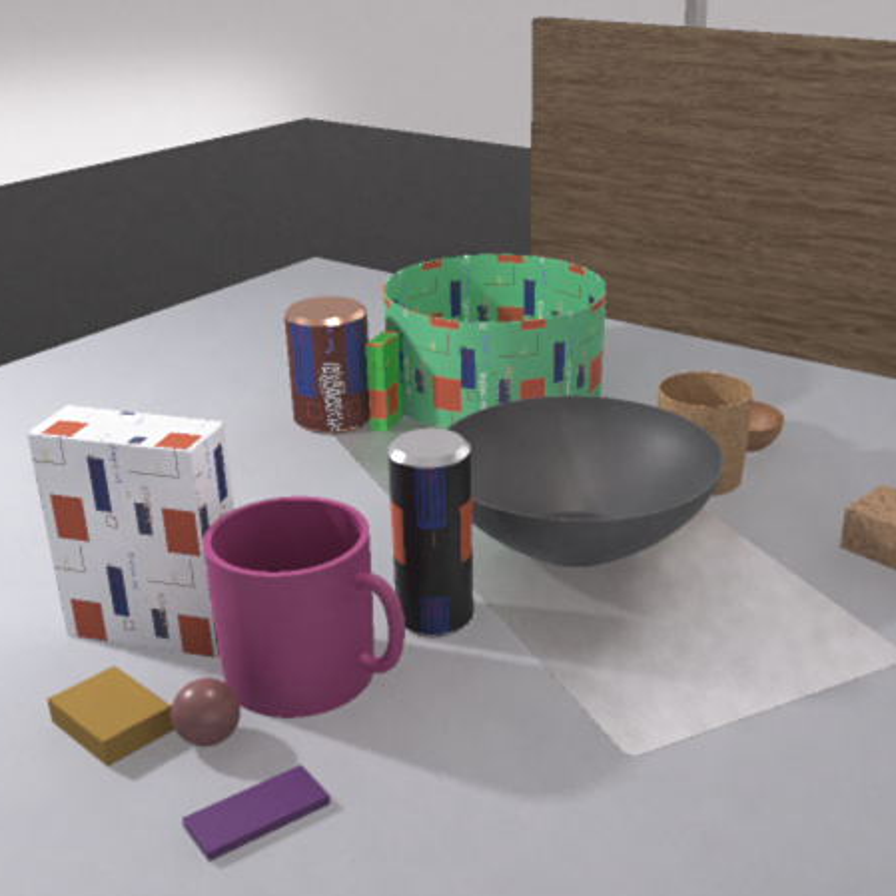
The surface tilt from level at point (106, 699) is 0°.
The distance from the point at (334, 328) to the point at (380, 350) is 45mm.
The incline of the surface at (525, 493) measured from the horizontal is 37°.
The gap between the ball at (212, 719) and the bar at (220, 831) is 42mm.
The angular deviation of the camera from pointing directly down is 65°.
